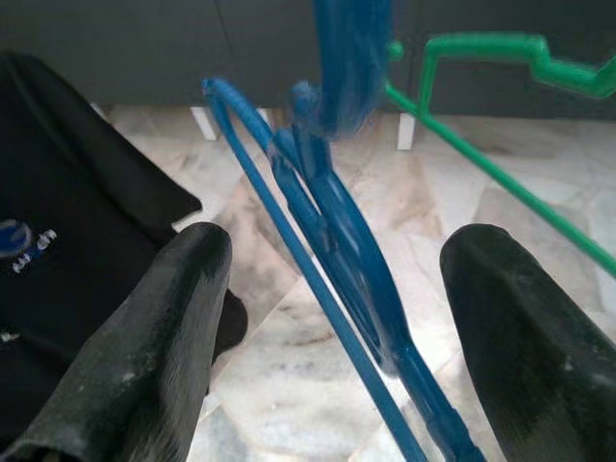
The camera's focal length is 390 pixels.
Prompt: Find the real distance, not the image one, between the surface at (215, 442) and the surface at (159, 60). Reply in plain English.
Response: The distance from the surface at (215, 442) to the surface at (159, 60) is 0.815 meters.

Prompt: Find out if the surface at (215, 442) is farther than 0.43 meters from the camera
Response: Yes.

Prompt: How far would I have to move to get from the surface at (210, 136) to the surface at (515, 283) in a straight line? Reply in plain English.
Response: The actual distance between the surface at (210, 136) and the surface at (515, 283) is close to 1.203 meters.

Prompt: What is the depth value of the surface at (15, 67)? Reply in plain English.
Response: The distance between the camera and the surface at (15, 67) comes out to 0.314 meters.

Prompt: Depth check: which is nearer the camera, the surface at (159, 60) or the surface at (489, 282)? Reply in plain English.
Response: The nearer to the camera, of the surface at (159, 60) and the surface at (489, 282), is the surface at (489, 282).

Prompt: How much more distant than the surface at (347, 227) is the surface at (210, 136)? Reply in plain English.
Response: The camera's distance to the surface at (210, 136) is greater than its distance to the surface at (347, 227) by 1.079 meters.

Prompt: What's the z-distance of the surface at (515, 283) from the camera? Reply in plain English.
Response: The camera is separated from the surface at (515, 283) by 0.073 meters.

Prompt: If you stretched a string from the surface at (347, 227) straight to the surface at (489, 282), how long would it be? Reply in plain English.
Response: Measured point to point, the surface at (347, 227) and the surface at (489, 282) are 0.039 meters apart.

